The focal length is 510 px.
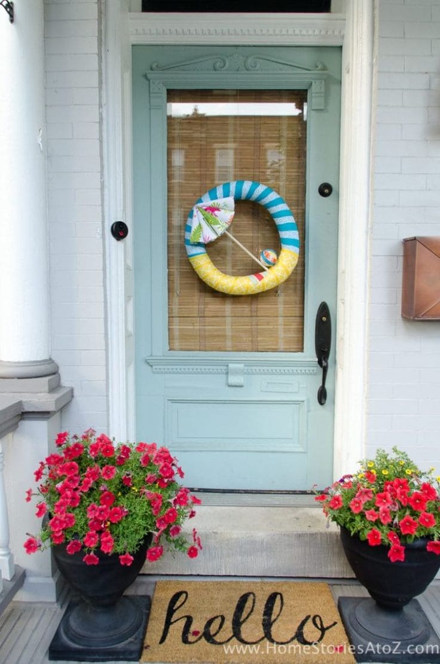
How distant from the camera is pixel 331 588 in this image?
234 cm

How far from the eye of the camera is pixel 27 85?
213cm

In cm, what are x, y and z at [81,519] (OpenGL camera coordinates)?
(-50, -68, -185)

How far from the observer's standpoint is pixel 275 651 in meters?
1.93

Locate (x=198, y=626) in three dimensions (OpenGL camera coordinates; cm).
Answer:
(-9, -118, -205)

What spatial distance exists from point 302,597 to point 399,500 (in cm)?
69

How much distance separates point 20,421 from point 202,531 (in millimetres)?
969

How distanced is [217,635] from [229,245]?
1.79 metres

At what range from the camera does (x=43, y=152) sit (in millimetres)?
2242

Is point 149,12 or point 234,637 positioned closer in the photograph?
point 234,637

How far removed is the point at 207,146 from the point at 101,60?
2.14 ft

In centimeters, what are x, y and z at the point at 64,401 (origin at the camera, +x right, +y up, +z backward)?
(-69, -31, -227)

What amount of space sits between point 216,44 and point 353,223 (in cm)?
117

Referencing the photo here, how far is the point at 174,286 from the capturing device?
273 cm

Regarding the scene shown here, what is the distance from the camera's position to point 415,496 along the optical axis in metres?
1.87

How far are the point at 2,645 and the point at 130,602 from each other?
0.50 meters

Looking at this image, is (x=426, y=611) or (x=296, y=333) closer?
(x=426, y=611)

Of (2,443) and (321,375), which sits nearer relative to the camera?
(2,443)

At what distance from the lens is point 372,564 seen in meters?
1.93

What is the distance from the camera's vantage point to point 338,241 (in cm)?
265

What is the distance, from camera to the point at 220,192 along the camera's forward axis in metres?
2.57
